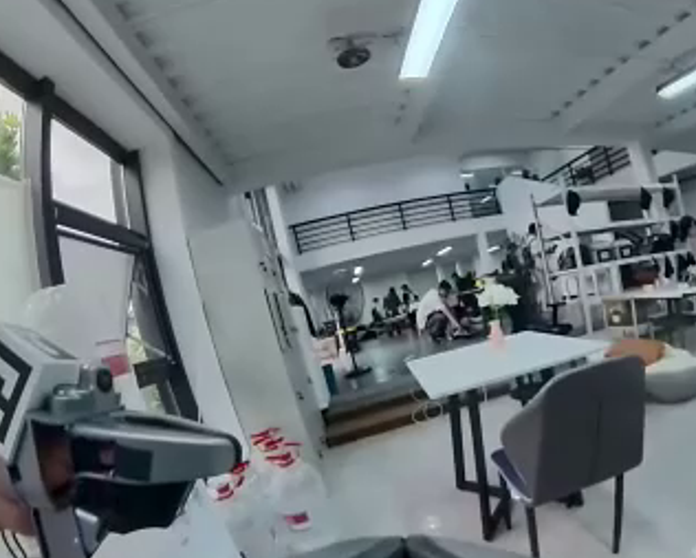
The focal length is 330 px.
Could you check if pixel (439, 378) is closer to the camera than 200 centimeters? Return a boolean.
true

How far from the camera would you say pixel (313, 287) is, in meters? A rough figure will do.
4.65 meters

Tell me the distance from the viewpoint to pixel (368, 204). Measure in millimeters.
4829 millimeters

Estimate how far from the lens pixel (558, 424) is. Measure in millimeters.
628 millimeters

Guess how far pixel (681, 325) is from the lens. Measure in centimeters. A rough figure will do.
233 centimeters

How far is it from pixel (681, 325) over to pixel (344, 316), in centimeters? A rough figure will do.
398 centimeters

